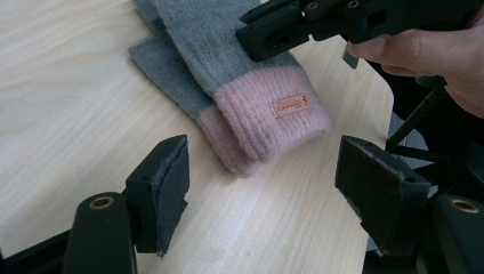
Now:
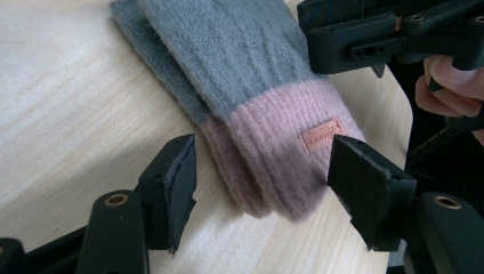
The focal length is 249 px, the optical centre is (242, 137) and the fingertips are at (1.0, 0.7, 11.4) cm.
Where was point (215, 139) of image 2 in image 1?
[208, 127]
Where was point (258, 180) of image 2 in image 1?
[239, 139]
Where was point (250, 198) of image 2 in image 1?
[236, 162]
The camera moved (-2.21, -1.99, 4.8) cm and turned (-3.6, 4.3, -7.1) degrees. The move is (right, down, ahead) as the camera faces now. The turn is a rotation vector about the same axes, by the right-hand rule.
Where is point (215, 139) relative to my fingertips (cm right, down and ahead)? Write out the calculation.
Match in image 1: (208, 127)
Lens distortion: small
Without the rotation = (208, 127) rotated by (3.6, -4.3, 7.1) degrees = (191, 106)
Parallax in y = 106 - 139 = -33 px
Pixels from centre = 106 - 137 = -31 px
Depth = (focal length × move down - pixels from centre × move ahead) / parallax = (249 × (-1.99) - (-31) × 4.8) / (-33) = (-495.51 - (-148.8)) / (-33) = -346.71 / (-33) = 10.5 cm
Right of the camera = (x - centre x) × depth / focal length = (215 - 242) × 10.5 / 249 = -1.1 cm
Down from the camera = (y - centre y) × depth / focal length = (139 - 137) × 10.5 / 249 = 0.1 cm
From the fingertips = (right, down, depth) - fingertips = (-1.1, 0.1, 10.5) - (1.0, 0.7, 11.4) = (-2.1, -0.6, -0.9) cm
Is that point where the fingertips would close? maybe
